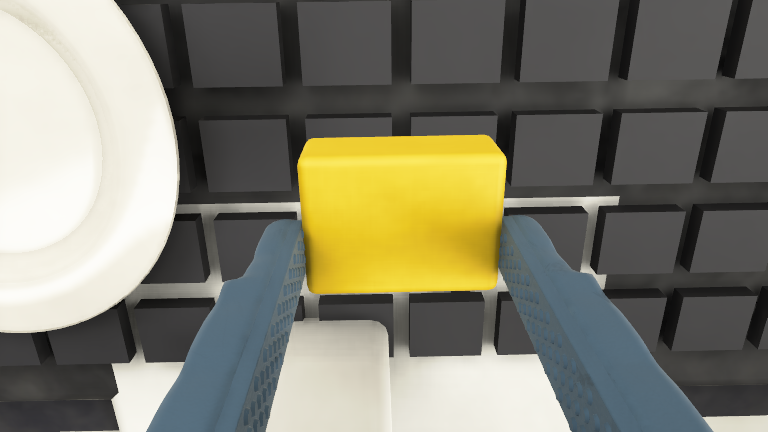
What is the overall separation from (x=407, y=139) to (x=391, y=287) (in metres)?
0.046

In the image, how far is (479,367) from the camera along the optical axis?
0.317m

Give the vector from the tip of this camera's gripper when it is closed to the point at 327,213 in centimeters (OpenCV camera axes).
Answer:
(-2.2, -0.9, -1.2)

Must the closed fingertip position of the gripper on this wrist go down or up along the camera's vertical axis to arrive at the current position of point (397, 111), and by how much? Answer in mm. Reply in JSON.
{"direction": "up", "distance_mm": 58}

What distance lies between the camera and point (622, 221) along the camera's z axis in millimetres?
271

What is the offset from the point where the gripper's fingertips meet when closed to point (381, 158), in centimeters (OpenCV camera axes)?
(-0.6, -2.4, -1.7)

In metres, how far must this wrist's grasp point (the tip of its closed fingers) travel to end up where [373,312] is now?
0.129

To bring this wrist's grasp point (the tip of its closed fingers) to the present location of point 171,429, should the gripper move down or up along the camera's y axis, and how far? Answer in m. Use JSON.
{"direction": "down", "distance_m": 0.025}

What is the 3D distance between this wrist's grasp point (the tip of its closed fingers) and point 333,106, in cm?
11.1

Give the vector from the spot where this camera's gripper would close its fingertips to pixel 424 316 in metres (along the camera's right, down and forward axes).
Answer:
(0.016, 0.046, 0.123)

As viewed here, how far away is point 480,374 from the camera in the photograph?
31.9cm

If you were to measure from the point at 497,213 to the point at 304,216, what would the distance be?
5.7 centimetres

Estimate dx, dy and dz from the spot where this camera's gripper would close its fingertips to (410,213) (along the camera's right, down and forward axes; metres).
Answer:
(0.002, -0.009, -0.011)

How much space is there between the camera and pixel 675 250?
0.278 metres

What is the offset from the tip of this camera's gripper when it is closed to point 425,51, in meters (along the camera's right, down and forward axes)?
(0.013, -0.081, 0.070)

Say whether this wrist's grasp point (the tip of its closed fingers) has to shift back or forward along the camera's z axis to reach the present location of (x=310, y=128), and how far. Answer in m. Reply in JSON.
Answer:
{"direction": "forward", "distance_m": 0.082}

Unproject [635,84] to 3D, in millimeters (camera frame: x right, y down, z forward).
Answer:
(119, -62, 255)

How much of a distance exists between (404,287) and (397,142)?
1.76 inches

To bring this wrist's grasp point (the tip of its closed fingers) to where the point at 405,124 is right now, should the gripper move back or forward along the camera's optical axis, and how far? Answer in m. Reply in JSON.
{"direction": "forward", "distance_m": 0.092}

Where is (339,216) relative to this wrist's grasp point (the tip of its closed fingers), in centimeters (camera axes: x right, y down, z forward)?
(-1.9, -0.8, -1.1)
